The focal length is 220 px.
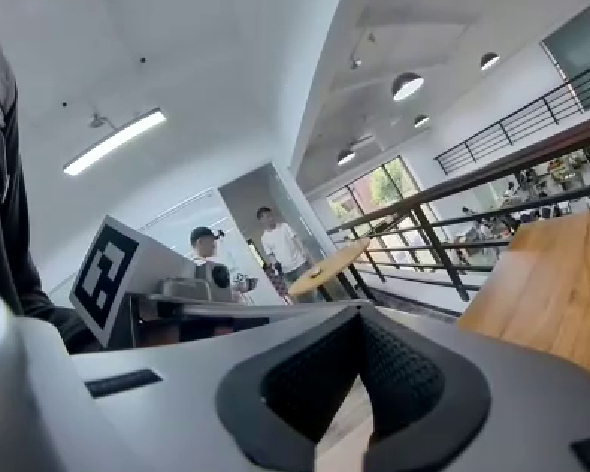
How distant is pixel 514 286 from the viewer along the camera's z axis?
0.402 meters

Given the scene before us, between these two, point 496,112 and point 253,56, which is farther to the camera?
point 496,112

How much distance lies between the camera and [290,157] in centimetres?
298.3

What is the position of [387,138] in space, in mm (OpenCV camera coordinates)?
(2431, -2670, 5437)

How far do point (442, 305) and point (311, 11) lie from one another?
2.251m

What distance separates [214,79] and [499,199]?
801.4 cm

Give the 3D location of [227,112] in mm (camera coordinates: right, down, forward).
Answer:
(-1081, -1773, 3172)

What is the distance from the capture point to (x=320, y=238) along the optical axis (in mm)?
3197

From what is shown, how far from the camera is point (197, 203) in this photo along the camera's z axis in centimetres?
315.5

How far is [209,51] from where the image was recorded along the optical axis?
7.161 feet

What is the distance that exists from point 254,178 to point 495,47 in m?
6.113

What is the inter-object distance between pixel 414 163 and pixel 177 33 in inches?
243.14

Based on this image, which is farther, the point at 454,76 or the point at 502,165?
the point at 454,76

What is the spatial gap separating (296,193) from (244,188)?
781 mm

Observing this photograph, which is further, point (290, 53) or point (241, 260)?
point (241, 260)

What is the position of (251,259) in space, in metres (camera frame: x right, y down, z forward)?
(-0.577, 0.308, 3.143)

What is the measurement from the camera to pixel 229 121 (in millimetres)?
3179

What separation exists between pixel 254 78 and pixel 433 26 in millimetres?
3616

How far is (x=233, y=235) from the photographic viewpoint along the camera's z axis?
10.349ft

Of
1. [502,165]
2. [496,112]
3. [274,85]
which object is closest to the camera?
[502,165]

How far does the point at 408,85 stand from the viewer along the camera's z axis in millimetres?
2321

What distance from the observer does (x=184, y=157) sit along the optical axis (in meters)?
3.140

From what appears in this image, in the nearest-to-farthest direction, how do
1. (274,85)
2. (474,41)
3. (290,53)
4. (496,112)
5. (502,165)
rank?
1. (502,165)
2. (290,53)
3. (274,85)
4. (474,41)
5. (496,112)
